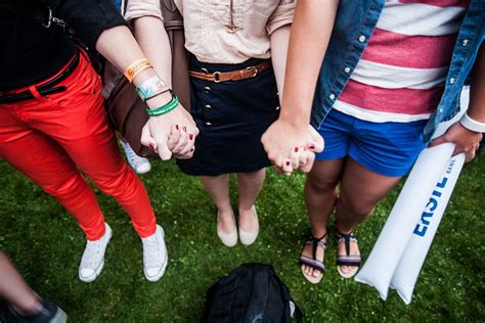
width of the beige ballet flat located at [249, 234]? -> roughly 0.06 m
width of the brown strappy sandal located at [313, 259]? -> roughly 0.08 m
Can you tell how far the brown strappy sandal located at [313, 259] is from the camera? -> 1.78 m or so.
Work out whether the white sneaker located at [94, 257] or the orange bracelet located at [136, 68] is the more distant one. -> Looks like the white sneaker.
